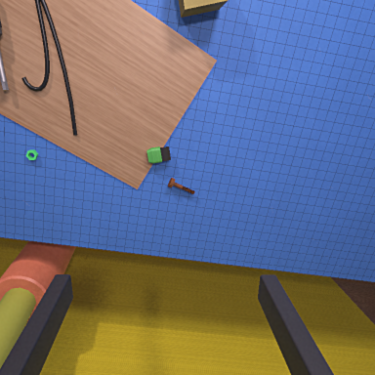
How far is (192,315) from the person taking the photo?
74.0 centimetres

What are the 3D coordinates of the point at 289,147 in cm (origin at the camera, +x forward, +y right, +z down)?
(44.3, 14.5, -5.8)

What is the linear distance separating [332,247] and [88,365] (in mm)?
487

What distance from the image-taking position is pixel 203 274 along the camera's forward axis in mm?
916

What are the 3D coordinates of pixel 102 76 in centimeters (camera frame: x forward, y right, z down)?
(37.8, -11.0, -14.3)

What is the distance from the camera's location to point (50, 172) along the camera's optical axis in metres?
0.413

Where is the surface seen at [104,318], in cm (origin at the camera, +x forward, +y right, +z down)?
(66.8, -18.8, 29.9)

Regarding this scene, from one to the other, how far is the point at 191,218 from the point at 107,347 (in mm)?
354

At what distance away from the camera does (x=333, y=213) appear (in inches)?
19.21

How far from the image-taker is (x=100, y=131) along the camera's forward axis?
40.1 cm

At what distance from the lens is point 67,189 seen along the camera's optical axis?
0.423 m

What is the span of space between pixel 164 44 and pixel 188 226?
259 mm

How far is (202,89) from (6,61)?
25.2cm

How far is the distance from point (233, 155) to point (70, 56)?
0.254 metres

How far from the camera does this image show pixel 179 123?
413 mm

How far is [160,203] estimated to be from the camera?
1.471 feet

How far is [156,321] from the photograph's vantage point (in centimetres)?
69.5
